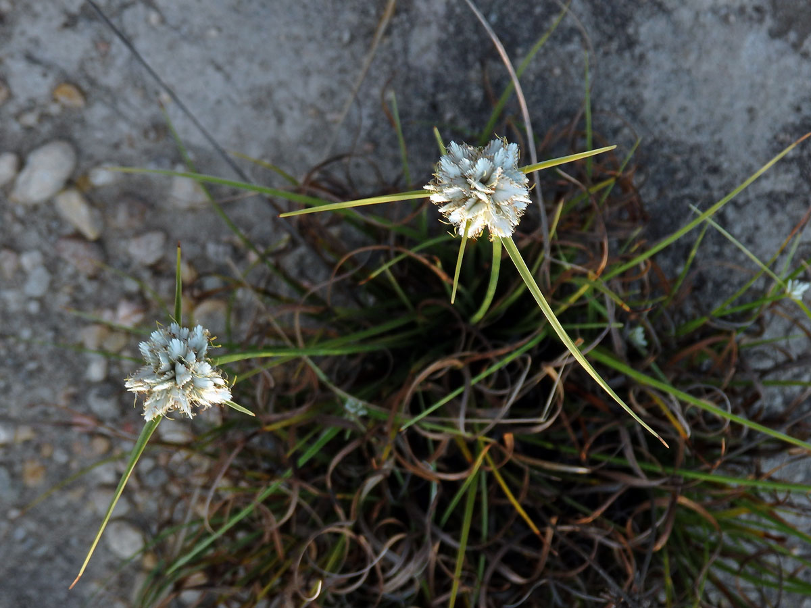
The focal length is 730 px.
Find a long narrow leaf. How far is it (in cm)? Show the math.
Pixel: (563, 332)
Opposite edges: (501, 240), (665, 444)
Span in pixels = √((665 - 501)² + (444 - 240)²) = 262 px
True span ≈ 3.6 cm
Distance = focal length × true span / span in pixels = 730 × 3.6 / 262 = 10.0 cm
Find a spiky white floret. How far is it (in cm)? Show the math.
Pixel: (178, 373)
Opposite edges: (163, 327), (191, 417)
Span in pixels = √((191 - 163)² + (417 - 327)²) = 94 px
True span ≈ 1.5 cm
Distance = focal length × true span / span in pixels = 730 × 1.5 / 94 = 11.6 cm
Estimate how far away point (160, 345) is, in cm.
11.7
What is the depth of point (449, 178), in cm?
10.5
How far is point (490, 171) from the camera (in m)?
0.103
